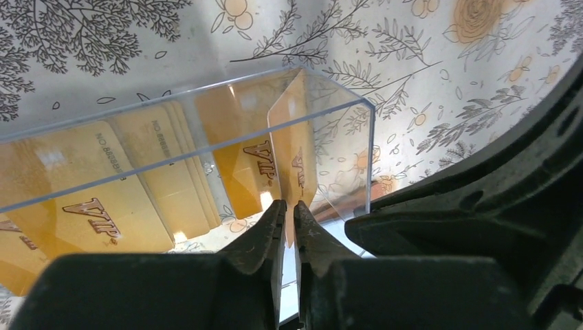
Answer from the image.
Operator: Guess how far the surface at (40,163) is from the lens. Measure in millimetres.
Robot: 127 millimetres
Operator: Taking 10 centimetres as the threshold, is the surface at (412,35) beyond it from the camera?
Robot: yes
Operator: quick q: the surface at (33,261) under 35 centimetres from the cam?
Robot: yes
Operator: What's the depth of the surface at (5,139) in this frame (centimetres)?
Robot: 12.6 centimetres
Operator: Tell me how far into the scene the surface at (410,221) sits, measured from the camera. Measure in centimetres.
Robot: 11.5 centimetres
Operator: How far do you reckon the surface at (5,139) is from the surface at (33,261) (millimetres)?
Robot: 63 millimetres
